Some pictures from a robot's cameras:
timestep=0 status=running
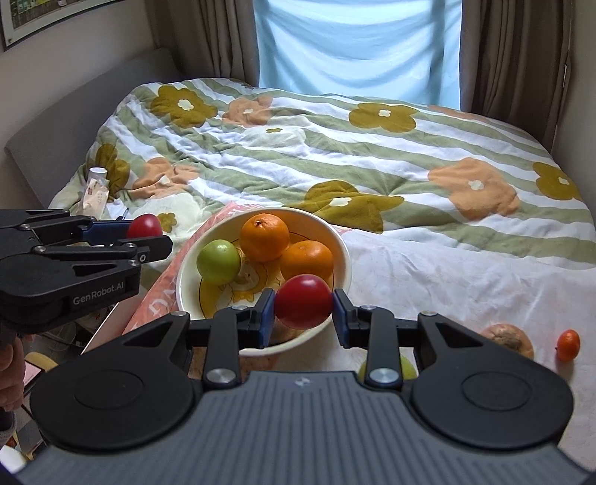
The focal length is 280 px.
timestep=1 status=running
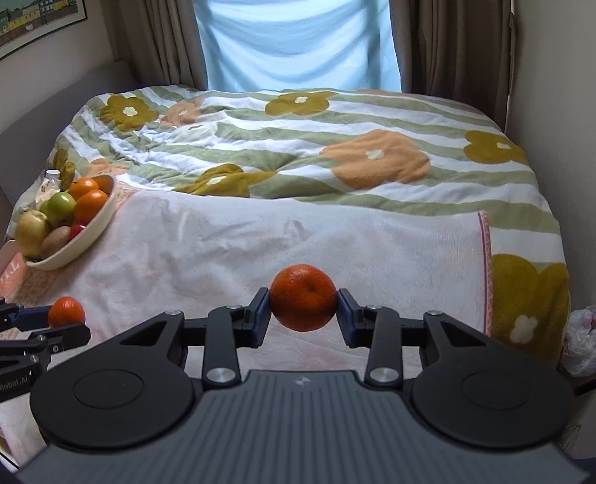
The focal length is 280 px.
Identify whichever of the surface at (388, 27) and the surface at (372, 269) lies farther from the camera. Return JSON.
{"estimate": "surface at (388, 27)"}

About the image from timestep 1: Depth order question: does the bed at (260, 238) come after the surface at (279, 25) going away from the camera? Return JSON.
{"estimate": false}

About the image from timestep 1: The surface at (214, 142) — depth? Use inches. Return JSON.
{"estimate_in": 34.8}

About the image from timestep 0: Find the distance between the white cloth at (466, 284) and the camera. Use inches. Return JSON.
{"estimate_in": 11.4}

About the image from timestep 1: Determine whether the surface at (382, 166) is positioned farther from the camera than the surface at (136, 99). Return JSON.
{"estimate": false}

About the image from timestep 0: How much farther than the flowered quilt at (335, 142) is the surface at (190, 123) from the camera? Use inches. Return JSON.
{"estimate_in": 6.1}

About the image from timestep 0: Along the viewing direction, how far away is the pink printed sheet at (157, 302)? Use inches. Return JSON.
{"estimate_in": 12.3}

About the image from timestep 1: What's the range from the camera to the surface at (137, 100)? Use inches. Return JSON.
{"estimate_in": 46.0}

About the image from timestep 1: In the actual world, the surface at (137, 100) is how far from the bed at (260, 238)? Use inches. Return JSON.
{"estimate_in": 55.5}

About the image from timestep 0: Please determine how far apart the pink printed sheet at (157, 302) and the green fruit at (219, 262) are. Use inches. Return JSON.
{"estimate_in": 4.3}

